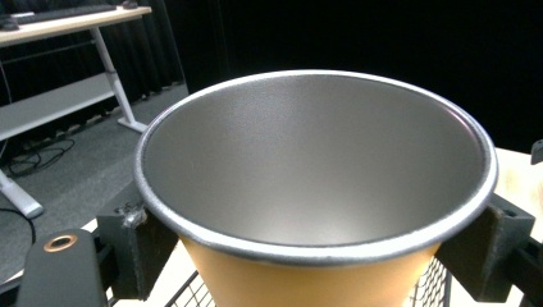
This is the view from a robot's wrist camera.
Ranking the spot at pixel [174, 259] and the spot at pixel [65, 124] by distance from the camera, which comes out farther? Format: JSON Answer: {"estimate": "spot at pixel [65, 124]"}
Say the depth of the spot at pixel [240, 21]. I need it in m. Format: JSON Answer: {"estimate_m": 1.28}
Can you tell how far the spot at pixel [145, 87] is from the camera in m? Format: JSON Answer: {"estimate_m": 2.14}
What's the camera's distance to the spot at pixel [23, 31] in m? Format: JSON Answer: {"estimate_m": 1.04}
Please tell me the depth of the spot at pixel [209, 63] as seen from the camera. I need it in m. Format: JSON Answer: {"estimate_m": 1.44}
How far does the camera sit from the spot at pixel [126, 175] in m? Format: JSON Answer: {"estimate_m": 1.42}
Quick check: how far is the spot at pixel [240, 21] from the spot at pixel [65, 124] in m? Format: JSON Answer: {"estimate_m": 1.43}
